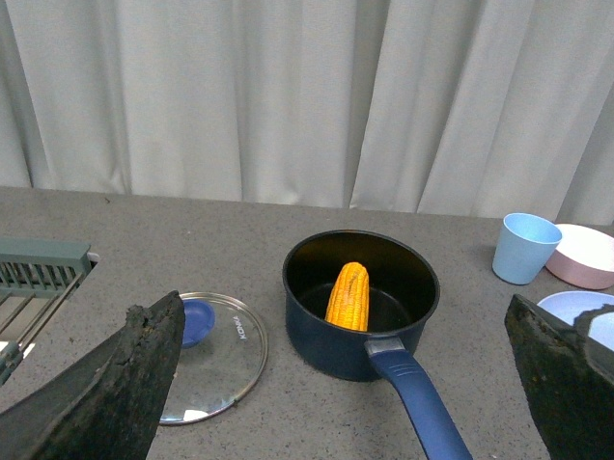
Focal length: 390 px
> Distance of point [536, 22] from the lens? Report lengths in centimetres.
Roughly 55.3 centimetres from the viewpoint.
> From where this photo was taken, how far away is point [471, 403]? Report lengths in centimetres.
Somewhere near 39.0 centimetres.
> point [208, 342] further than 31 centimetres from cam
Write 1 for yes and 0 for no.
1
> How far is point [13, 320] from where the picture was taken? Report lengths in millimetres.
543 millimetres or so.
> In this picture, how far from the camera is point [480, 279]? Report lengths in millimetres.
About 567 millimetres from the camera.
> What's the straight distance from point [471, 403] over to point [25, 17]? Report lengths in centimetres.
Around 76.9 centimetres, point to point.
